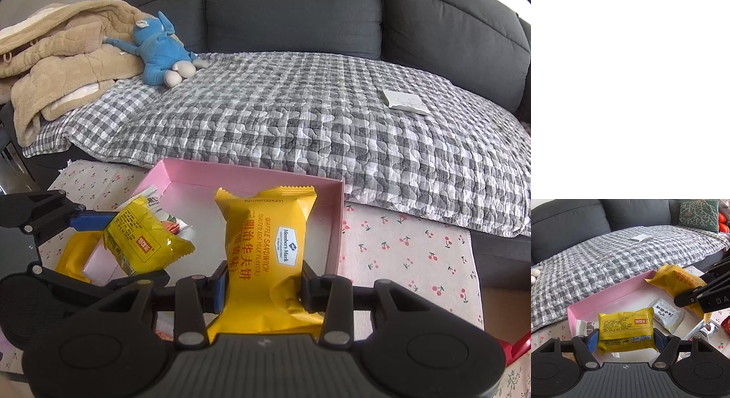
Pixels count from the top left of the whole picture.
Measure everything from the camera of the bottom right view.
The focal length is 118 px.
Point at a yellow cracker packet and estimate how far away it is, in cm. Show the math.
Pixel: (626, 327)
Edge pixels: (623, 312), (628, 351)
Size in pixels = √((628 - 623)² + (351 - 312)²) = 39 px
Actual size ≈ 4.8 cm
Depth = focal length · actual size / size in pixels = 118 · 4.8 / 39 = 14.5 cm
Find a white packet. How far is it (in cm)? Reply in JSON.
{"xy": [667, 313], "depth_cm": 23.4}
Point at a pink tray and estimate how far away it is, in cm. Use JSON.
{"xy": [601, 295], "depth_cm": 28.3}
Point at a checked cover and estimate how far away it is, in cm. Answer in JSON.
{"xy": [602, 259], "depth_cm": 35.7}
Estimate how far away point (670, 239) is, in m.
0.425
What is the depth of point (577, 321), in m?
0.204
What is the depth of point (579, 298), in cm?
29.6
